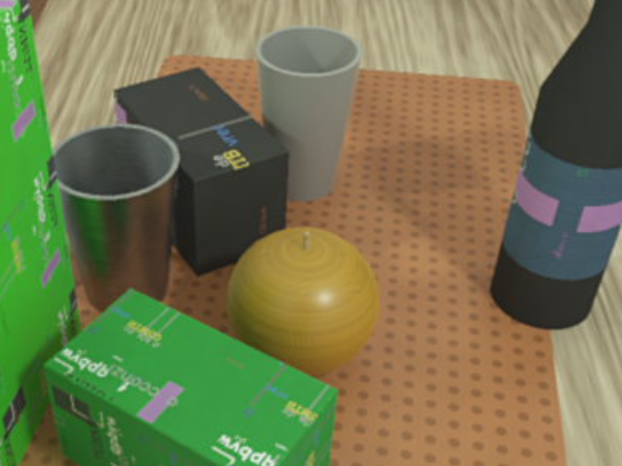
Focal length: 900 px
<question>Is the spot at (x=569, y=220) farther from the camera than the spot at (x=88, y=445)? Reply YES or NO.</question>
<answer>YES</answer>
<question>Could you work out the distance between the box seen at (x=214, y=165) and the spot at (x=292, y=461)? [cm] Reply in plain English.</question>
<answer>They're about 20.4 cm apart.</answer>
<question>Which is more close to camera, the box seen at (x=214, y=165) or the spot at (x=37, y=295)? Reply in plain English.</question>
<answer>The spot at (x=37, y=295).</answer>
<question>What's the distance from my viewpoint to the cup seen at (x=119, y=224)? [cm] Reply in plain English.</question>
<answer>Approximately 47.7 cm.</answer>
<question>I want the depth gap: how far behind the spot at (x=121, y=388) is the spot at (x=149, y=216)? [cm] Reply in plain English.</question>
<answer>Roughly 8.5 cm.</answer>
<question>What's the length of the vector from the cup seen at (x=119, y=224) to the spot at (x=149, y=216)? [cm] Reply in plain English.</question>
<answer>Around 1.7 cm, point to point.</answer>
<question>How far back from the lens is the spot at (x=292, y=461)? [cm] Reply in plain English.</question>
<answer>The depth is 38.8 cm.</answer>
